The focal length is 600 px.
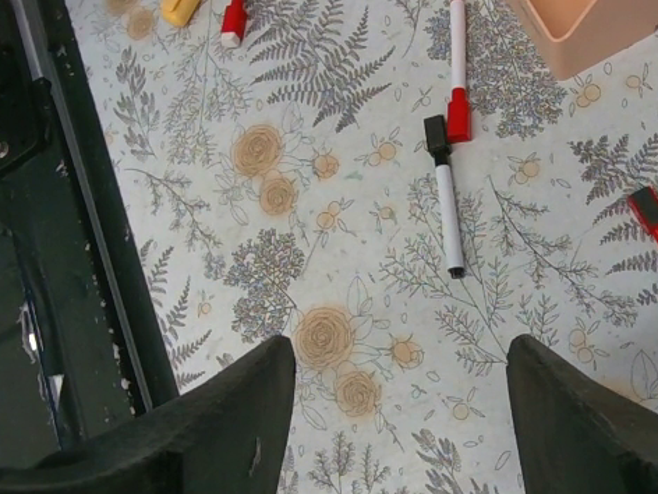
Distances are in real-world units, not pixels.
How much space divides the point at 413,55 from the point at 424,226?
0.124 m

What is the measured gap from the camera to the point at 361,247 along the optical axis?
38.8 cm

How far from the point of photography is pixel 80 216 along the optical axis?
491 millimetres

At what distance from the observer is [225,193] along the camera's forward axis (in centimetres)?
44.3

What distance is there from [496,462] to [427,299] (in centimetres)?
10.2

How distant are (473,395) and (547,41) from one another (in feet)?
0.681

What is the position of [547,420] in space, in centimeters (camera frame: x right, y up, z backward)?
(3.9, -3.1, -10.2)

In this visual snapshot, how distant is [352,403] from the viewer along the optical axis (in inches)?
14.23

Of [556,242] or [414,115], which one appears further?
[414,115]

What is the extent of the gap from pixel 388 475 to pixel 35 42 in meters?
0.487

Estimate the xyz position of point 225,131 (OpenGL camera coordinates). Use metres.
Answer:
(-0.074, 0.084, -0.458)

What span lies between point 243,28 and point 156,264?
189 millimetres

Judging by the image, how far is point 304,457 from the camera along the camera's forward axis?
0.364 meters

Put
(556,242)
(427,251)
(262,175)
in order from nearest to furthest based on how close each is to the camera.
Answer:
(556,242) → (427,251) → (262,175)

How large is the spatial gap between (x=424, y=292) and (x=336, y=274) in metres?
0.060

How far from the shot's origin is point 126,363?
43.8 centimetres

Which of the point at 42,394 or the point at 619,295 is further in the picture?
the point at 42,394

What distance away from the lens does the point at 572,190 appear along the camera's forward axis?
342 millimetres

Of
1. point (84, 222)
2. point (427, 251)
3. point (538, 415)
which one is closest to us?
point (538, 415)

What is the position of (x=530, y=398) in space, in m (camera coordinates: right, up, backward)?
(0.041, -0.031, -0.117)

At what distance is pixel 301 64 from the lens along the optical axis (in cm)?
44.8

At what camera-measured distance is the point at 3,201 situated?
0.527m
